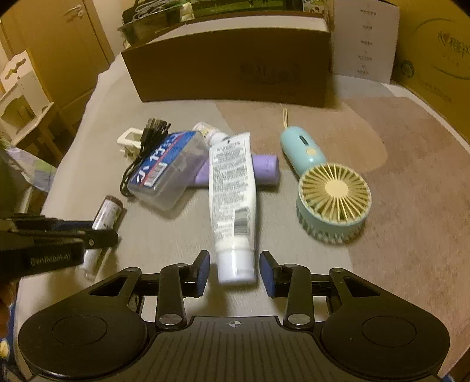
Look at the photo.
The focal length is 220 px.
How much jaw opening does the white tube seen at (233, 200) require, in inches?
1.4 in

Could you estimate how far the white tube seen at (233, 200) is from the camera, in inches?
6.2 in

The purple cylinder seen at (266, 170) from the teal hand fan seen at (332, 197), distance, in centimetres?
6.4 cm

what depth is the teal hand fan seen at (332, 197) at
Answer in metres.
0.159 m

